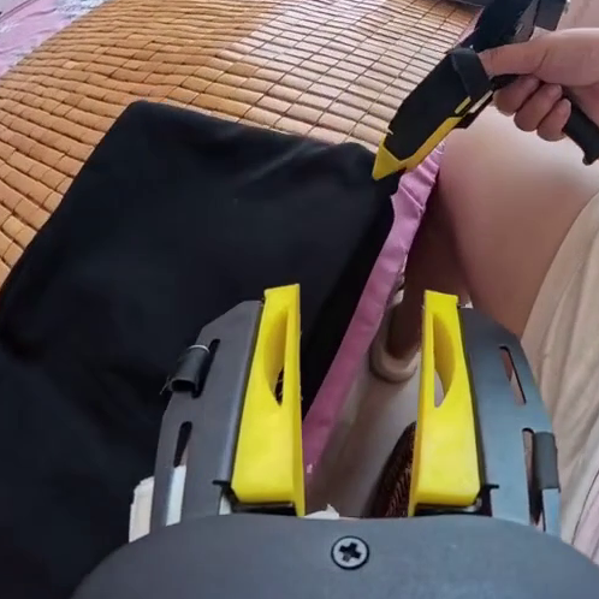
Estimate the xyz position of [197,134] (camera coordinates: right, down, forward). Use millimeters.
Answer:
(-103, -157, 301)

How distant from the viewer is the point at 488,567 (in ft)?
0.128

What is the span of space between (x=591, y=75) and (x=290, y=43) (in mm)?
406

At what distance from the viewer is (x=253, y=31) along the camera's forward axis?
1.373 ft

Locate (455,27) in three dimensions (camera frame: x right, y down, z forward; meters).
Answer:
(0.251, -0.482, 0.431)

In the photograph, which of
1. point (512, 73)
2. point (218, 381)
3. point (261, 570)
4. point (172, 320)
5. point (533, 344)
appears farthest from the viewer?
point (172, 320)

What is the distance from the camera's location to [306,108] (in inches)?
13.22

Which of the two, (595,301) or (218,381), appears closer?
(218,381)

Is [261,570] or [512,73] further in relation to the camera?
[512,73]

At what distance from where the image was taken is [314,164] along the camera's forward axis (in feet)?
0.952

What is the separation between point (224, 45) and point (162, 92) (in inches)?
4.92

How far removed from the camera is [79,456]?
0.666 feet

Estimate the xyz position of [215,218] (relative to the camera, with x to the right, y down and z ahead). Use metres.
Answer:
(-0.070, -0.065, 0.271)

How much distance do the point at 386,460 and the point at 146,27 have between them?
980 mm

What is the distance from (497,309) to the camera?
0.777 ft

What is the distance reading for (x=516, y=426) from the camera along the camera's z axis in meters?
0.065

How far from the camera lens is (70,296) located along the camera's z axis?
0.819 ft

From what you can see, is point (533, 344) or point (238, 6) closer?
point (533, 344)

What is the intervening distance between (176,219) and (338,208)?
136mm

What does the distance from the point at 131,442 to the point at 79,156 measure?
0.323 meters

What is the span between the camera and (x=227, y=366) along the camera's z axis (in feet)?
0.293

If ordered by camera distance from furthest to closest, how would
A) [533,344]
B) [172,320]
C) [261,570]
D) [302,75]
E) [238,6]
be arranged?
[238,6]
[302,75]
[172,320]
[533,344]
[261,570]

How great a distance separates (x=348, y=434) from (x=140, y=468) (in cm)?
57.1
